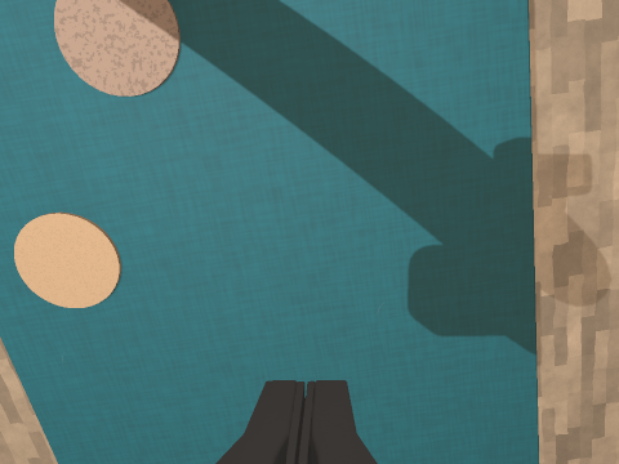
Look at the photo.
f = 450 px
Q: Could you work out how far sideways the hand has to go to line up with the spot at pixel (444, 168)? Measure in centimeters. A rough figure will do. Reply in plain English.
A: The left-right offset of the spot at pixel (444, 168) with respect to the end effector is 10 centimeters to the right.
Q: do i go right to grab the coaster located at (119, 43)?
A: no
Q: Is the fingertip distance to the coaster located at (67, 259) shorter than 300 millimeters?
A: no
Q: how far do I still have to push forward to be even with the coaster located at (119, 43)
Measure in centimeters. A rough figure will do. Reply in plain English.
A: The gripper's remaining advance to be level with the coaster located at (119, 43) is 28 centimeters.
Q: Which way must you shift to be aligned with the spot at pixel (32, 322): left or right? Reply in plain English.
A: With respect to the fingers, the spot at pixel (32, 322) is located on the left.
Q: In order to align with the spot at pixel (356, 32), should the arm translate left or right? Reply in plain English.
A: To grasp the spot at pixel (356, 32), the jaws have to slide right.
